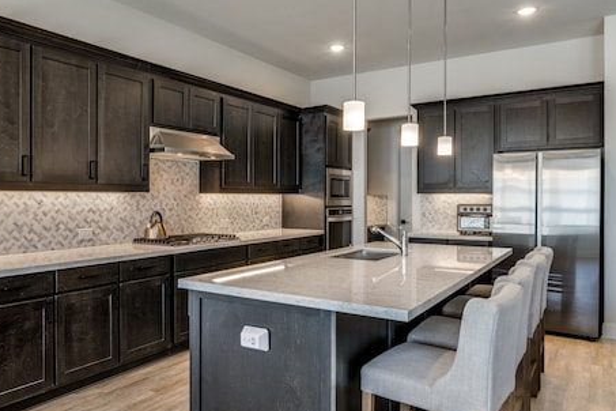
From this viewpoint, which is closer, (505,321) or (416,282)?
(505,321)

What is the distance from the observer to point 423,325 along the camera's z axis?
2557 millimetres

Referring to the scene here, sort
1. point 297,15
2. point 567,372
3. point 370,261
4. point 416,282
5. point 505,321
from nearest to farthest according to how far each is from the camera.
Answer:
point 505,321
point 416,282
point 370,261
point 567,372
point 297,15

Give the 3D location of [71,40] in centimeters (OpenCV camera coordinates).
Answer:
(-167, -117, 325)

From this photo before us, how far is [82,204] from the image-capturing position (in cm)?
374

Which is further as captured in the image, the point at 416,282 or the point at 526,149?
the point at 526,149

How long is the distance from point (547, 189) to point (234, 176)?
3.08 m

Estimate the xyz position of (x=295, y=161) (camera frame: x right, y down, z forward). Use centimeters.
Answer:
(-16, -55, 591)

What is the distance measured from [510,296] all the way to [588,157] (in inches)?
130

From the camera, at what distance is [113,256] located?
3.29m

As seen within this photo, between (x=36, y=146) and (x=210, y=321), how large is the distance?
6.13 ft

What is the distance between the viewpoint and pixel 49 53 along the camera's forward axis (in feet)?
10.4

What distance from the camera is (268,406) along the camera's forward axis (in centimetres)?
207

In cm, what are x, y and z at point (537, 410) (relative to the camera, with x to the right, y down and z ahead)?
(143, 128, 306)

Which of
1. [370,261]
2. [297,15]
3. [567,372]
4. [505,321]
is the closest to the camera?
[505,321]

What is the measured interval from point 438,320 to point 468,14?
3.08 meters

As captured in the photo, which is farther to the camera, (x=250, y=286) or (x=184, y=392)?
(x=184, y=392)

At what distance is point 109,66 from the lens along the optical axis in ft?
11.7

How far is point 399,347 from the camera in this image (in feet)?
7.39

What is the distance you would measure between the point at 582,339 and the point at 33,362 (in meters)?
4.64

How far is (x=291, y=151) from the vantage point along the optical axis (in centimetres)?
585

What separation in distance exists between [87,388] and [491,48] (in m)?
5.24

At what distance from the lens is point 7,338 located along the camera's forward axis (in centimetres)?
271
